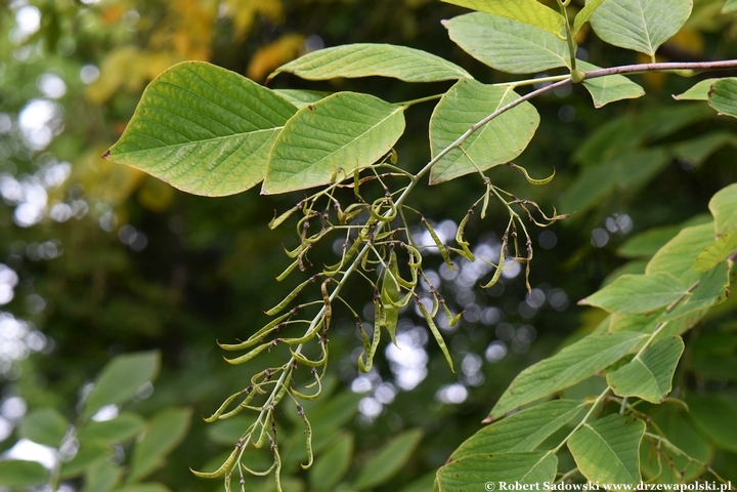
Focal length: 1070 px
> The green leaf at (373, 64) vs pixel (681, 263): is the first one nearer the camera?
Yes
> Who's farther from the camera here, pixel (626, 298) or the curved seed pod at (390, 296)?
Pixel (626, 298)
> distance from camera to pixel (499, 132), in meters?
0.517 meters
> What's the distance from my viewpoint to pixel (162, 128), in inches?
19.9 inches
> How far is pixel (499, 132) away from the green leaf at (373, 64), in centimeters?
8.0 centimeters
